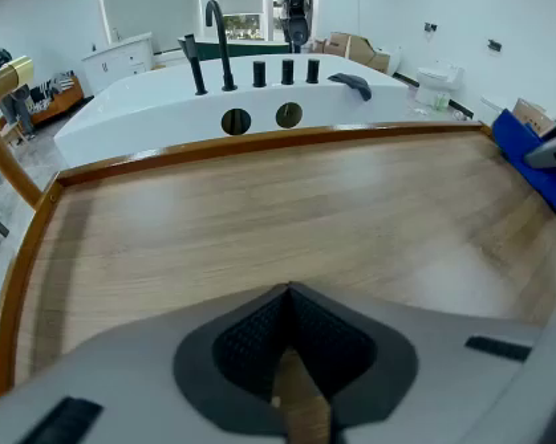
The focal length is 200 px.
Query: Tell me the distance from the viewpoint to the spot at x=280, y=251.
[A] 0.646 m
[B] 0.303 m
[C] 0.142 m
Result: [C]
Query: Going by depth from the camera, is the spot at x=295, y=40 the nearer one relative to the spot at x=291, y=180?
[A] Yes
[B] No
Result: [B]
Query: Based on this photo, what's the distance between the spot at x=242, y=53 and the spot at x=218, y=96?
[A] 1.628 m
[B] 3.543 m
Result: [A]
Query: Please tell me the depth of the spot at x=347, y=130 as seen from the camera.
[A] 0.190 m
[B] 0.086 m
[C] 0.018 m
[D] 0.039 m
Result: [A]
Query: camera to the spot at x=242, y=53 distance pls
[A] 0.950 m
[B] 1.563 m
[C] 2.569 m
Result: [B]
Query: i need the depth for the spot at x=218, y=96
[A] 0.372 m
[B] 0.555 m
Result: [B]
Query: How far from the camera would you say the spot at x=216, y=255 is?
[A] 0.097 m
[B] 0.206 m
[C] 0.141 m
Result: [C]
